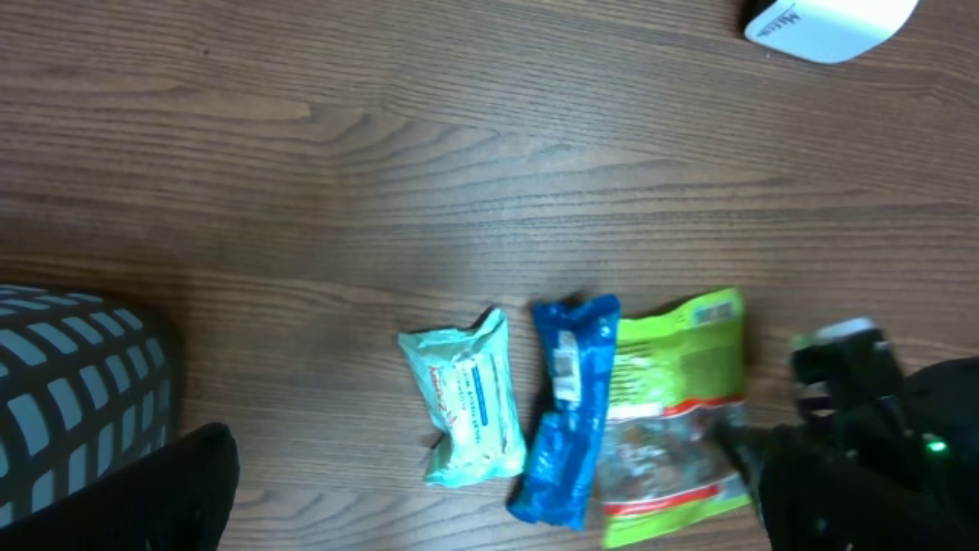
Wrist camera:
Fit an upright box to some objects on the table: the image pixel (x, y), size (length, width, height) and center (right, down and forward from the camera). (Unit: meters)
1. light teal packet: [462, 375]; [0.120, 0.075, 0.040]; [-0.018, 0.091, 0.361] m
2. blue snack wrapper: [578, 342]; [0.172, 0.055, 0.049]; [0.051, 0.097, 0.366] m

